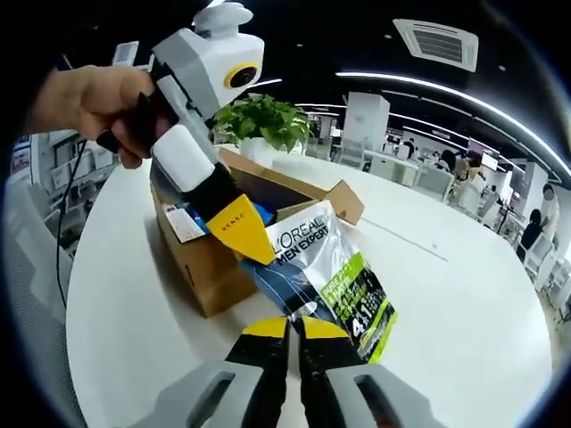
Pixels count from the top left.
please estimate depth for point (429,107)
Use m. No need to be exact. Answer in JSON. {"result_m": 3.44}
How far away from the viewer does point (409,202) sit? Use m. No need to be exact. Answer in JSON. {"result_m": 0.58}
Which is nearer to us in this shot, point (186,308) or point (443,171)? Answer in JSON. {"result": "point (186,308)"}
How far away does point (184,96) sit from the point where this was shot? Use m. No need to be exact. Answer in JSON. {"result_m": 0.08}
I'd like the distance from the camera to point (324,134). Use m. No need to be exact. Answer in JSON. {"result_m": 5.81}
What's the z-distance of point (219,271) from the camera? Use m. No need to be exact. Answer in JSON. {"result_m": 0.15}
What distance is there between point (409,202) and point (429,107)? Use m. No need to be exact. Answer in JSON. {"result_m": 5.57}
